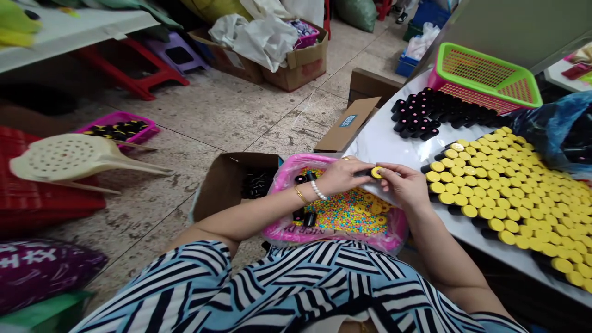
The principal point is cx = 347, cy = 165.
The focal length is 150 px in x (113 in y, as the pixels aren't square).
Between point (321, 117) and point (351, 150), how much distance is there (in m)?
0.994

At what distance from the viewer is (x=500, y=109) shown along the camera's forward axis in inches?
18.96

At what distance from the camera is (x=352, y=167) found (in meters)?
0.287

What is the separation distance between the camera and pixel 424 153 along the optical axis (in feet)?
1.333

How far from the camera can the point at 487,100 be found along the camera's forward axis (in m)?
0.458

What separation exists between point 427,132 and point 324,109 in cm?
110.1

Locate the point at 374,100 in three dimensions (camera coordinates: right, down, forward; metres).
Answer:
(0.146, -0.470, 0.814)

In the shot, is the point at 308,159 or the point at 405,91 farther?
the point at 405,91

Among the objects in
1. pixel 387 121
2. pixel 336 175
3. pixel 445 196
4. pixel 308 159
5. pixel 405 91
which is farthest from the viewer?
pixel 405 91

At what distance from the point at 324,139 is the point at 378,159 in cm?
42.5

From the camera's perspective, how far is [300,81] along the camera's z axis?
4.046ft

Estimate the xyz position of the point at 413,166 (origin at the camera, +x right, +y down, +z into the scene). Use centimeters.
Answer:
(16.9, 0.4, 38.3)

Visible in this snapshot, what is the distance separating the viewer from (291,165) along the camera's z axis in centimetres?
35.7

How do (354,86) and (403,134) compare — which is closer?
(403,134)

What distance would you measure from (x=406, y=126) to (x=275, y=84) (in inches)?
54.58

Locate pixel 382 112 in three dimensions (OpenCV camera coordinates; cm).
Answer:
(10.3, -20.7, 44.1)

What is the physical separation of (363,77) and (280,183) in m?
0.886

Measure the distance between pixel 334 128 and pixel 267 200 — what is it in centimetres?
59.1

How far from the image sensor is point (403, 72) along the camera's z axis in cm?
161.1

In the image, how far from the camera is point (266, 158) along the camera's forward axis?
1117 millimetres

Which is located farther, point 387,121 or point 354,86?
point 354,86

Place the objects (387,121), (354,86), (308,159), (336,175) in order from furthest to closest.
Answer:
1. (354,86)
2. (387,121)
3. (308,159)
4. (336,175)

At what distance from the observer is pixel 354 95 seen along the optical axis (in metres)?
1.033
